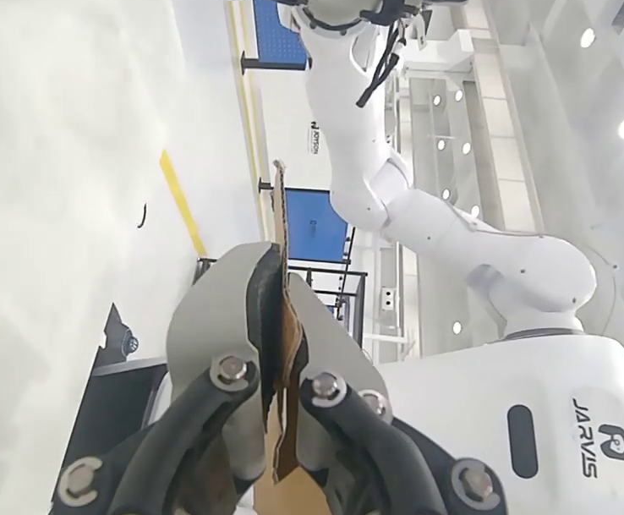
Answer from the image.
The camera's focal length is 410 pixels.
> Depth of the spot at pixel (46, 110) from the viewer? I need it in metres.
approximately 0.302m
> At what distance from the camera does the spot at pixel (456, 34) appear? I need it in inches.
approximately 255.3in
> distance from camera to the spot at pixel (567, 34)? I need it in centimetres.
approximately 517.6cm
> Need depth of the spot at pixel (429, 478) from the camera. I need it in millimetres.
approximately 68mm
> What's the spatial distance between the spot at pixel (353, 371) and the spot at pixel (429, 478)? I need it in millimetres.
approximately 30mm
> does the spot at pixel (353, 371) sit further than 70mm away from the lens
yep
